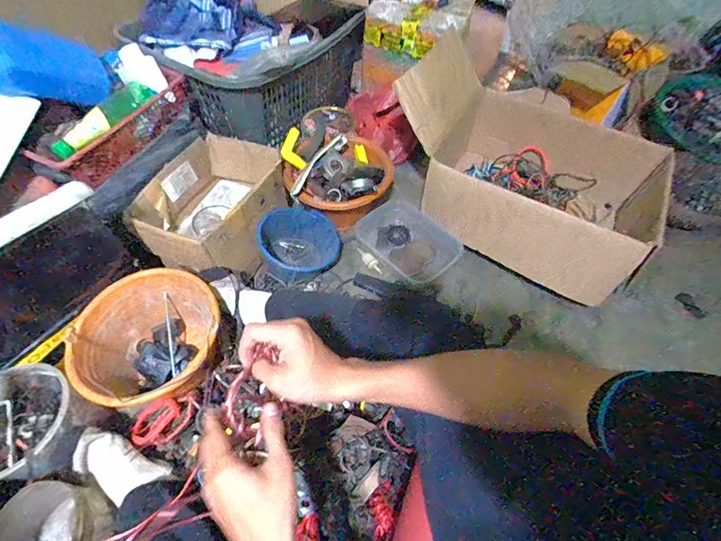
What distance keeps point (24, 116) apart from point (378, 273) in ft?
2.507

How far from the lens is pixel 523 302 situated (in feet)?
2.914

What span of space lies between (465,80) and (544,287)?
582 mm

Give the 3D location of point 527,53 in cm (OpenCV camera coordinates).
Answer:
(64.1, -83.2, 142.6)

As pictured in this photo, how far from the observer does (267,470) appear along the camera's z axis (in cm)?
34.6

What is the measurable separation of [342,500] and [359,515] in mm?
36

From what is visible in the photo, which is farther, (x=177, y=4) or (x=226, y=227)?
(x=177, y=4)

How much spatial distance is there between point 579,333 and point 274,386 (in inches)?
32.66

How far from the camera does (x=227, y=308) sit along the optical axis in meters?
0.773

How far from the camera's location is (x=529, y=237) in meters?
0.827

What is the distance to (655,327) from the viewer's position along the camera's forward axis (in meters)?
0.889

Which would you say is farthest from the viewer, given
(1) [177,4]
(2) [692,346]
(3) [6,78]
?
(1) [177,4]

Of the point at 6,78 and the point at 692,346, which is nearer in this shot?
the point at 6,78

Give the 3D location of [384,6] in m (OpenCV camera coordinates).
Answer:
(0.063, -0.707, 0.996)

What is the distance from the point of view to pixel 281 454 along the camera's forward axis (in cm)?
35.5

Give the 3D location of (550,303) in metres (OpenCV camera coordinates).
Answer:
(0.455, 0.079, 0.894)

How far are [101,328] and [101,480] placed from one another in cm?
26.5

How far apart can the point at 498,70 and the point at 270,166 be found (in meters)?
1.320

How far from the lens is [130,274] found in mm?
735

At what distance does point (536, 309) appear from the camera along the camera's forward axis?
0.900 m

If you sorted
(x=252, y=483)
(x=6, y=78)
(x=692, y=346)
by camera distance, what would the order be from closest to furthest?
(x=252, y=483) < (x=6, y=78) < (x=692, y=346)

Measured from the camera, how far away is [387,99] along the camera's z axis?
1.099m

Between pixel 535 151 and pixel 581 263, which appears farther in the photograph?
pixel 535 151
